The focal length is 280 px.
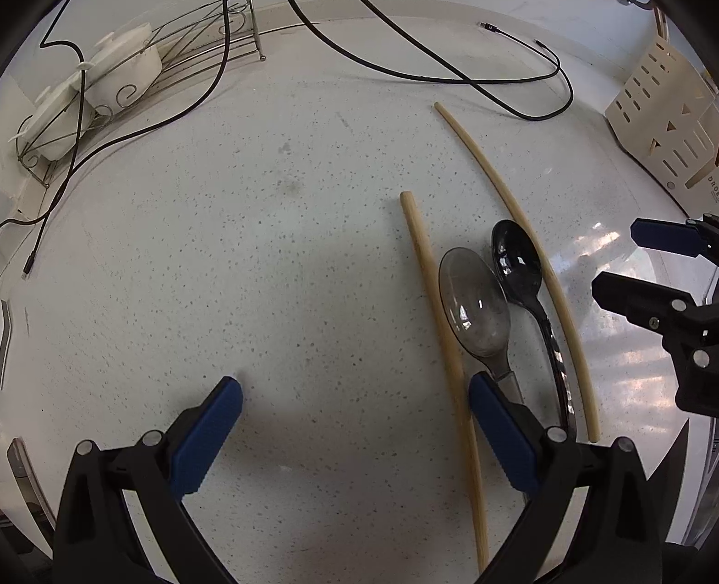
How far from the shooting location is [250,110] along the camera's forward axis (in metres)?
0.164

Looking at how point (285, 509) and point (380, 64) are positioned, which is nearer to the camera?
point (285, 509)

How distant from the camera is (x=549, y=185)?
0.151 metres

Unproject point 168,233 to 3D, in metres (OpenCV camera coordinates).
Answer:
(-0.111, -0.035, 0.135)

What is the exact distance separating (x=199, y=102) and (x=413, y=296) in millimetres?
225

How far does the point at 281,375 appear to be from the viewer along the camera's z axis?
0.115m

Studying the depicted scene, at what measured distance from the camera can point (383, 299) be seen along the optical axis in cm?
12.6

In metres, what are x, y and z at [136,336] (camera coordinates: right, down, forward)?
(-0.122, 0.023, 0.117)

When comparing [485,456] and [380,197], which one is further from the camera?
[380,197]

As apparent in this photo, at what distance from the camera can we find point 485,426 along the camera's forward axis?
0.297ft

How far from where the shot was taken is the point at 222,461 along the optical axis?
102 mm

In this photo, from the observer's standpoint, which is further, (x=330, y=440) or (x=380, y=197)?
(x=380, y=197)

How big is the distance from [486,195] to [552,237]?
49 millimetres

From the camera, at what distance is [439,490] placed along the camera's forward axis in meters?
0.101

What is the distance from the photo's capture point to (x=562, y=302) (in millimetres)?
125

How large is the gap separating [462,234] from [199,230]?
141mm

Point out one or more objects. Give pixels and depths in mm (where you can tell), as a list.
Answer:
- black spoon (519, 264): 120 mm
- translucent grey spoon (476, 306): 112 mm
- cream slotted utensil holder (664, 118)

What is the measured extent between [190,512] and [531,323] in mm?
203
